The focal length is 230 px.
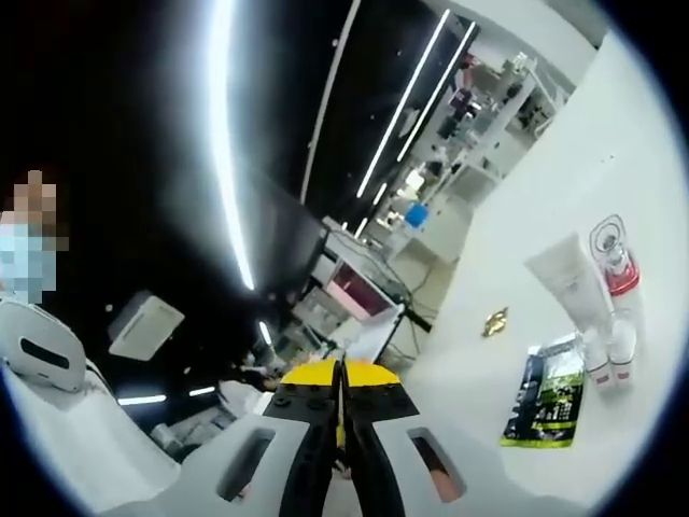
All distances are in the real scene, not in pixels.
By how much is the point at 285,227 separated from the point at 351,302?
0.389 metres

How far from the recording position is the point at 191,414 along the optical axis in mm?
3294

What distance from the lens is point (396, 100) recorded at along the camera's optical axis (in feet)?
11.948

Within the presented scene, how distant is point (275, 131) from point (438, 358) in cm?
276.1

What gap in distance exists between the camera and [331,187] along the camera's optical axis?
14.945ft

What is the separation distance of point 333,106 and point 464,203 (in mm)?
2415

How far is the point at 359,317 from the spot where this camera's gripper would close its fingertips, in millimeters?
817

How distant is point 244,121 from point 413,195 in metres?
3.901

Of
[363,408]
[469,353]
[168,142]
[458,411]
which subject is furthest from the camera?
[168,142]

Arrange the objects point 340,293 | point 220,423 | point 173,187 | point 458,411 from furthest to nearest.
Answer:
point 220,423
point 173,187
point 340,293
point 458,411

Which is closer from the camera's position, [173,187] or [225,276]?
[173,187]

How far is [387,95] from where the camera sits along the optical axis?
3384mm

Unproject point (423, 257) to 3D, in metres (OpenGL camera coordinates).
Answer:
(1.353, 0.030, -3.567)

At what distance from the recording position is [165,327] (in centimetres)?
214.6

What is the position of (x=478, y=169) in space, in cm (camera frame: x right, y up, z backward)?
(114.0, 74.6, -153.4)

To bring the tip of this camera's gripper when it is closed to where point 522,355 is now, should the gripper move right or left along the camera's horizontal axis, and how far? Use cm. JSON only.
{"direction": "right", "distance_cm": 28.4}

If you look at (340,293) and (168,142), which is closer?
(340,293)

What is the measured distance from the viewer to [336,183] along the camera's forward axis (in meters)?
4.569

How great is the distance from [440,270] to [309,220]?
10.235 ft

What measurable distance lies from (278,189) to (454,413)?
0.647 meters

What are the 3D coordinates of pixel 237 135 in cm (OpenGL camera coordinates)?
(-111.8, 134.9, -202.3)

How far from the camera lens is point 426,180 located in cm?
462.8

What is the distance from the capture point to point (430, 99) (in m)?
3.847

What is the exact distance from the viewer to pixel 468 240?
2.923 feet

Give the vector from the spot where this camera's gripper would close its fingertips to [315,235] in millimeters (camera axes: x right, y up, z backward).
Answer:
(-76, 119, -464)

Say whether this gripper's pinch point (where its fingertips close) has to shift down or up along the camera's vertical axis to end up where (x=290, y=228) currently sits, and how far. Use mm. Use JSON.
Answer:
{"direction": "up", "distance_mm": 146}
